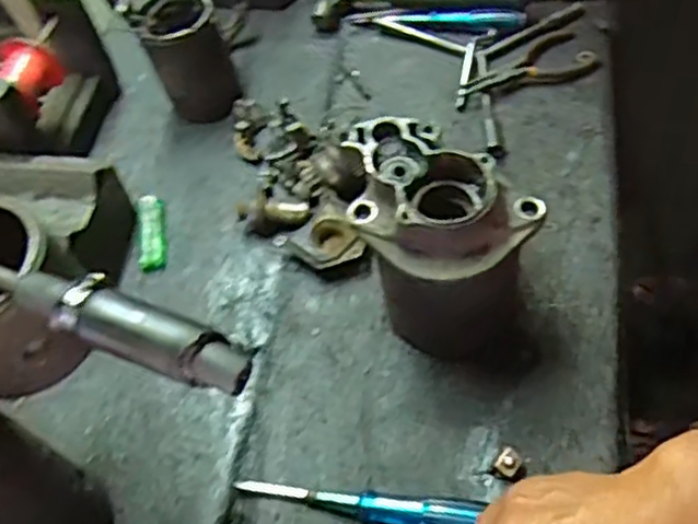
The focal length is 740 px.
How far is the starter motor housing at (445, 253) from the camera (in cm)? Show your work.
Endpoints: (430, 124), (430, 356)
Real size: about 17.7 cm
Size in the image = 356 - 124 = 232 px
Depth = focal length * real size / size in the image = 740 * 17.7 / 232 = 56.5 cm
